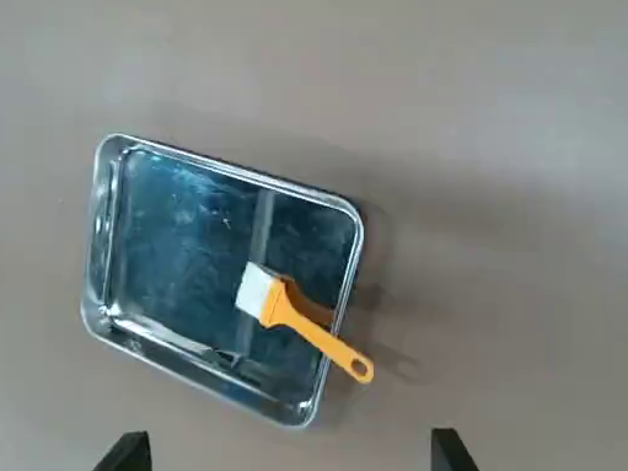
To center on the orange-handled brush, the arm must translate left.
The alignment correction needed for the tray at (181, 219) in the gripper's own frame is 122 mm left and 63 mm up.
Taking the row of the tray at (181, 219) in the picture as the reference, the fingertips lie below it.
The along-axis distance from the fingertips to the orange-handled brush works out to 255 mm.
